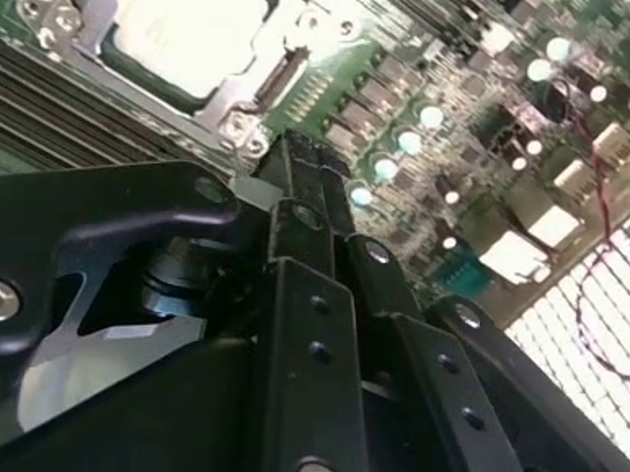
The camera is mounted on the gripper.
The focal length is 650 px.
### What's the depth of pixel column 572, row 430 in this frame (millimeters)? Reply in plain English.
Its depth is about 101 millimeters.

### In this picture, how far from the camera is pixel column 511, row 79 (millimeters)? Reply in plain English.
Around 246 millimeters.

### Give me the range from the camera to pixel column 575, row 149. [millimeters] Reply in plain English.
Close to 254 millimeters.

### Say whether pixel column 532, row 204 sits closer to the lens than pixel column 38, row 195 does. (yes/no)
no

### Let me know the depth of pixel column 534, row 147. [millimeters] Reply in plain English.
I'd estimate 250 millimeters.

